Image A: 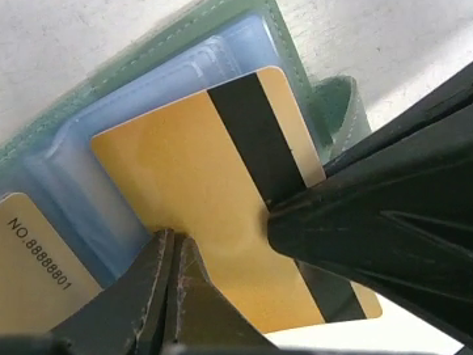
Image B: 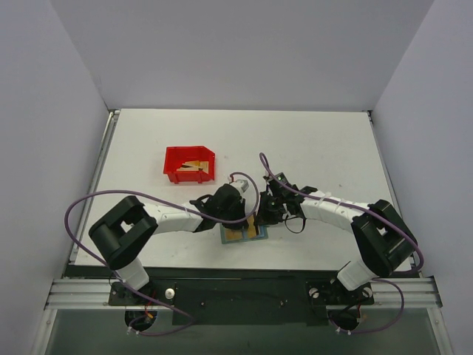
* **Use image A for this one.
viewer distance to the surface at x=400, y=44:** 187mm
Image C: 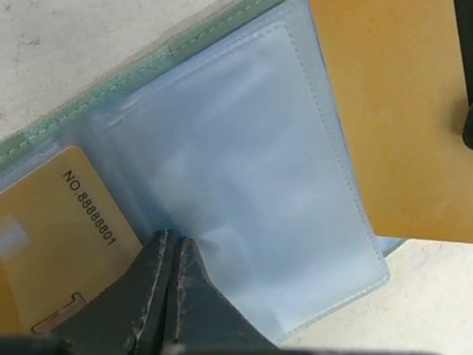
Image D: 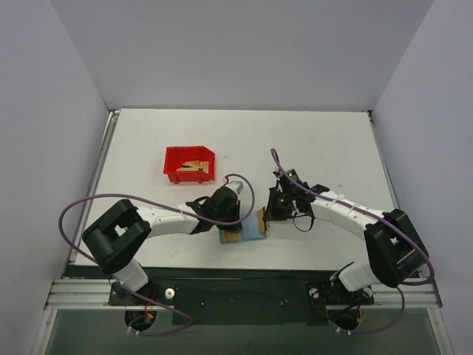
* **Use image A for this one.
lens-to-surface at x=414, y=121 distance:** 113mm
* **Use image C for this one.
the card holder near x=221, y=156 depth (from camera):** 145mm
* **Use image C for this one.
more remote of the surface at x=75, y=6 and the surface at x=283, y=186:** the surface at x=283, y=186
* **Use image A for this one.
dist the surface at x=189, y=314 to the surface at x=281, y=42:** 99mm
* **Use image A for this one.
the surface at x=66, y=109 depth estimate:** 130mm
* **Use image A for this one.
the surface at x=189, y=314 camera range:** 86mm
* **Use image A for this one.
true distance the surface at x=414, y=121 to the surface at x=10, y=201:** 94mm
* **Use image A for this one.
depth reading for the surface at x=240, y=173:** 132mm
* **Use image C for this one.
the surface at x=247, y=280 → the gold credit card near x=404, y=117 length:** 66mm
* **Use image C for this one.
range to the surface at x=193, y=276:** 106mm
